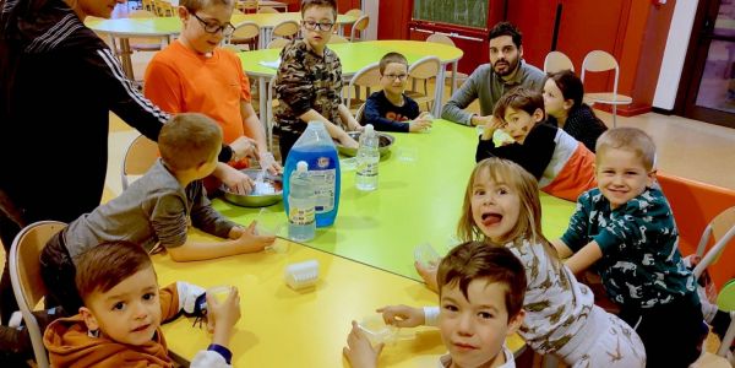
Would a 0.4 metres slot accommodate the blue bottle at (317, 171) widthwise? Yes.
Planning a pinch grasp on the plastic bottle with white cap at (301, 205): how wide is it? 0.07 metres.
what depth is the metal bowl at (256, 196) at 2.57 metres.
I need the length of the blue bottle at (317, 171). 0.31 metres.
